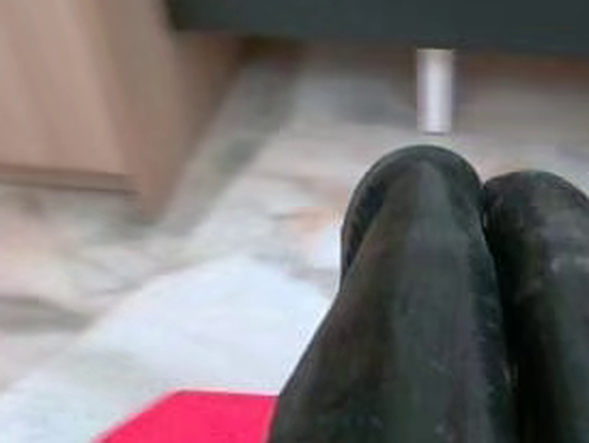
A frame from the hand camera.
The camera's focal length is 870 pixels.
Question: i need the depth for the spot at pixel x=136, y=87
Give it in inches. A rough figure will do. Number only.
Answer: 43

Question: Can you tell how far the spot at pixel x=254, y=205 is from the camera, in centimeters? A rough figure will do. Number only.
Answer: 122

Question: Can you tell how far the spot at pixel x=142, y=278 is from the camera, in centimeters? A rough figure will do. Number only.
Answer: 114

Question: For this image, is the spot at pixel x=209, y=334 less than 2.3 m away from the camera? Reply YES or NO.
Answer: YES

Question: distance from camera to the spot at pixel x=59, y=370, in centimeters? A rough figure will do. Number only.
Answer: 104

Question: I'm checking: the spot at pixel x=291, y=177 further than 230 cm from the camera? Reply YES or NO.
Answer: NO

